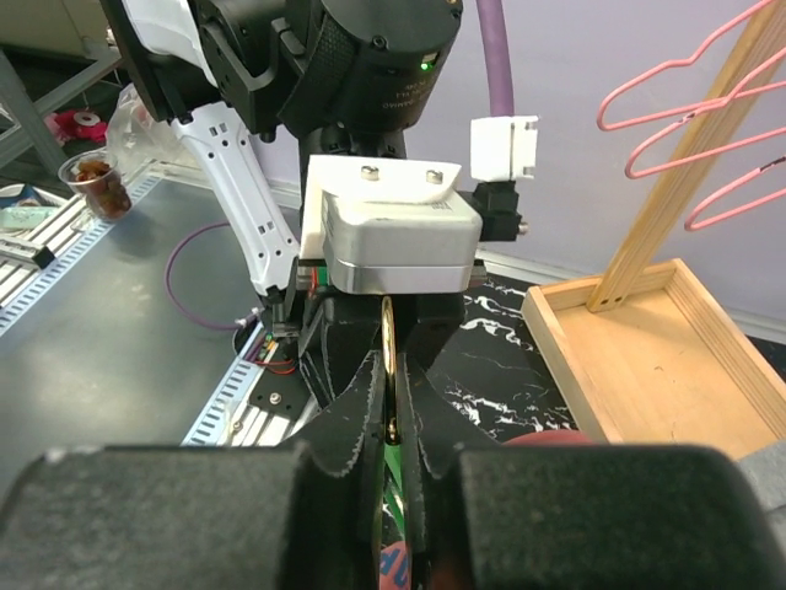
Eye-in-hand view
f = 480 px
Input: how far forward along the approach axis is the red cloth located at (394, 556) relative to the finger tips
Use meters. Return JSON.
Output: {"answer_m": 0.021}
